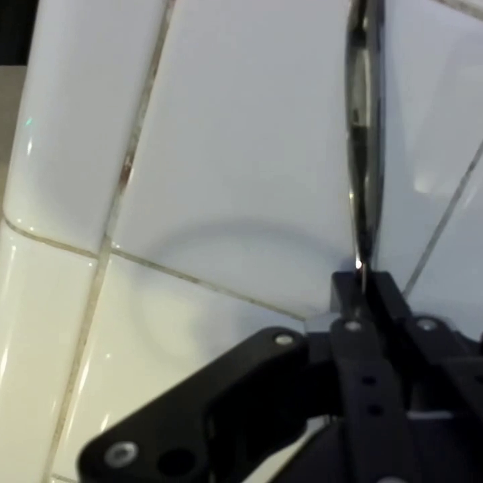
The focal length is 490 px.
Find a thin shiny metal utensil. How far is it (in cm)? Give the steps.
Pixel: (364, 42)
Endpoints: (347, 145), (383, 145)
Size in the image = 383 - 347 = 36 px
Actual size ~ 1.1 cm
Distance = focal length * actual size / size in the image = 490 * 1.1 / 36 = 15.0 cm
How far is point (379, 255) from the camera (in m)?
0.169
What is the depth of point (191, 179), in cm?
16.4
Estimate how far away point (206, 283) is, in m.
0.177
